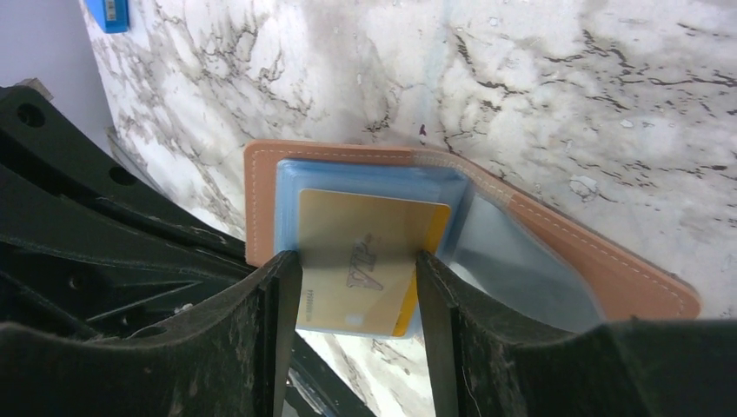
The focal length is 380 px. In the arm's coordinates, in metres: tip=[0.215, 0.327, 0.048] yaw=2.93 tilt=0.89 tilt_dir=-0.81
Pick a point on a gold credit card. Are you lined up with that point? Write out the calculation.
Gold credit card: at (364, 234)
Where the gripper would land if lowered straight down: (357, 258)
Offset right in the image ≈ 0.005 m
Offset up in the image ≈ 0.013 m
Image right, in the arm's axes = (cos(yaw), sin(yaw)) = (cos(2.93), sin(2.93)) = (-0.978, 0.210)
Image up, in the arm's axes = (-sin(yaw), cos(yaw)) = (-0.210, -0.978)
Move = offset right · image right + offset up · image up = 0.005 · (-0.978, 0.210) + 0.013 · (-0.210, -0.978) = (-0.008, -0.012) m
New position = tip + move = (0.215, 0.327) + (-0.008, -0.012) = (0.207, 0.315) m
Length of the move = √((-0.008)² + (-0.012)²) = 0.014 m
Lined up (within 0.02 m)? 0.014 < 0.02, so yes
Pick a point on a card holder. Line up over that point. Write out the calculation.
Card holder: at (561, 275)
Where the gripper would land if lowered straight down: (357, 258)
Offset right in the image ≈ 0.065 m
Offset up in the image ≈ 0.007 m (measured parallel to the ground, though from here the point appears below the landing spot)
Image right, in the arm's axes = (cos(yaw), sin(yaw)) = (cos(2.93), sin(2.93)) = (-0.978, 0.210)
Image up, in the arm's axes = (-sin(yaw), cos(yaw)) = (-0.210, -0.978)
Move = offset right · image right + offset up · image up = 0.065 · (-0.978, 0.210) + 0.007 · (-0.210, -0.978) = (-0.065, 0.007) m
New position = tip + move = (0.215, 0.327) + (-0.065, 0.007) = (0.150, 0.334) m
Length of the move = √((-0.065)² + 0.007²) = 0.065 m
Already lined up (within 0.02 m)? 0.065 ≥ 0.02, so no
